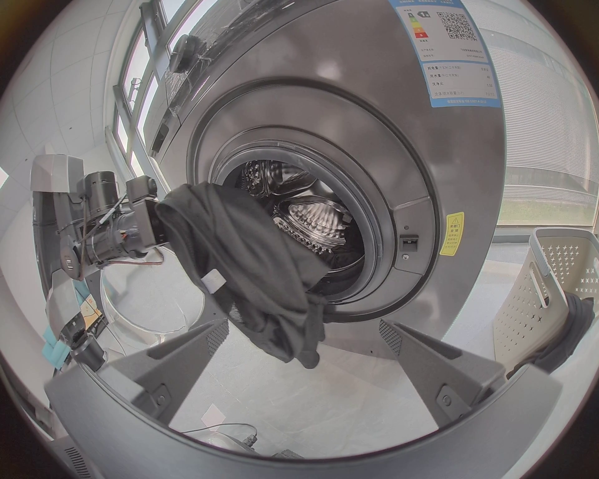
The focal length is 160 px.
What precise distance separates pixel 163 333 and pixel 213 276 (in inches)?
17.12

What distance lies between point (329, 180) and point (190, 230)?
0.522ft

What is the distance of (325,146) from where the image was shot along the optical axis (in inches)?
5.88

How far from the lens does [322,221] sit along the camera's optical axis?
591 millimetres

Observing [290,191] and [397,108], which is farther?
[290,191]

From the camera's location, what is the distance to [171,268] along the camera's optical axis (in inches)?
12.54

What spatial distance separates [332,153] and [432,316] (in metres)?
0.294

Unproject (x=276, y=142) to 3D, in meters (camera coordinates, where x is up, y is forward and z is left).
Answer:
(0.110, 0.167, 0.027)

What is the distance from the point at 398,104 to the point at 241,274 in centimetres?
21.6

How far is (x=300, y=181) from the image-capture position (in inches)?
20.68

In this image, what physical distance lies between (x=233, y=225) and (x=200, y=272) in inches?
2.52

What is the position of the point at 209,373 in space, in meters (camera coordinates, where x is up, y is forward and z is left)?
(-0.597, 0.529, 0.404)

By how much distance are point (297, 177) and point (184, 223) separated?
1.426 feet

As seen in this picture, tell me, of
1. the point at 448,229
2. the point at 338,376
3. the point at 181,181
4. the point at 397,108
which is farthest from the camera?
the point at 338,376

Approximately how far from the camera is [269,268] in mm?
185

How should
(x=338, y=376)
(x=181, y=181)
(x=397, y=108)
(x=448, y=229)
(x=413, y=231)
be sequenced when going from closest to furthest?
(x=397, y=108) → (x=448, y=229) → (x=413, y=231) → (x=181, y=181) → (x=338, y=376)

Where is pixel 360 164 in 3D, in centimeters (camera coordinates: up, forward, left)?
(7.3, 14.5, -5.9)

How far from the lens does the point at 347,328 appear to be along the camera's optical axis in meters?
0.356

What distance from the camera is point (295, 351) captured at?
19.9 centimetres

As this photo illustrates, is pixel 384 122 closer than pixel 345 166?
Yes

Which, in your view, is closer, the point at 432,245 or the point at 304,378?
the point at 432,245

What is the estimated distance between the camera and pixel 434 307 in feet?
0.643

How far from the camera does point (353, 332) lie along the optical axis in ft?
1.160
